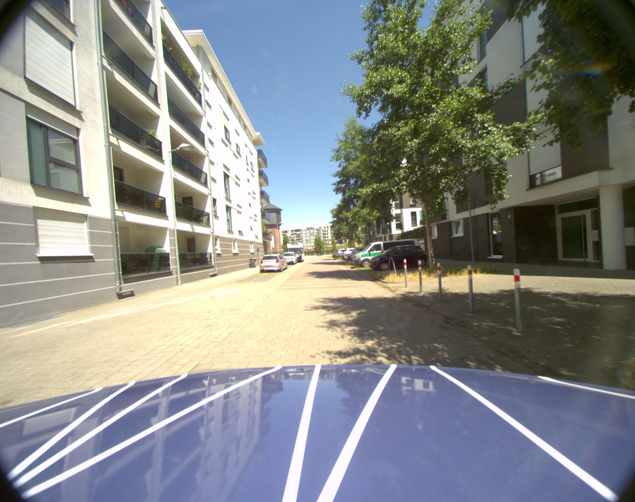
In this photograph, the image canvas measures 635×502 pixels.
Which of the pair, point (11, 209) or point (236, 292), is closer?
point (11, 209)

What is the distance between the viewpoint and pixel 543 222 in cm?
1177

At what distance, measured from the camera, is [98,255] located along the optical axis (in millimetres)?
7695

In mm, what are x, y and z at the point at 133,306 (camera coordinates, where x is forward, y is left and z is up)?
(7726, 6405, -1825)

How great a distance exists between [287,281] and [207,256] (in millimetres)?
7346

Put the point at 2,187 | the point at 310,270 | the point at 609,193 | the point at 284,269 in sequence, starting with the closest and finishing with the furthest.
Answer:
the point at 2,187, the point at 609,193, the point at 310,270, the point at 284,269

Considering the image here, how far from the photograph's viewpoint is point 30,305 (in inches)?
229

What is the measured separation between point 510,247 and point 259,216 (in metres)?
26.0

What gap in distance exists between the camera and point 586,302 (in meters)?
5.07

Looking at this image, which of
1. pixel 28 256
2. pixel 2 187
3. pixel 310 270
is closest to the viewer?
pixel 2 187

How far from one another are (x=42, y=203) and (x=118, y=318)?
150 inches

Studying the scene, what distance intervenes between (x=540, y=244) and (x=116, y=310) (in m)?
19.0

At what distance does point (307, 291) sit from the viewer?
9.07 metres

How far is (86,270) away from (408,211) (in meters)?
31.0

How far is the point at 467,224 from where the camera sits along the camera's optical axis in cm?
1540

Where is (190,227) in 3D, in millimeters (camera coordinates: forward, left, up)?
(13423, 7688, 1574)

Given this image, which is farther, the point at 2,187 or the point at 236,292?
the point at 236,292

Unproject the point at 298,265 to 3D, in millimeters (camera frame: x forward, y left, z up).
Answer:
(24852, 2319, -1381)

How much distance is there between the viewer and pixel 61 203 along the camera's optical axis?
6.67 m

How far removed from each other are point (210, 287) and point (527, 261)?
1670cm

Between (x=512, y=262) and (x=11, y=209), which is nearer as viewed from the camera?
(x=11, y=209)

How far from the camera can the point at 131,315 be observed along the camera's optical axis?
6.51 metres

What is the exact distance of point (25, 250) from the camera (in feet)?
19.0
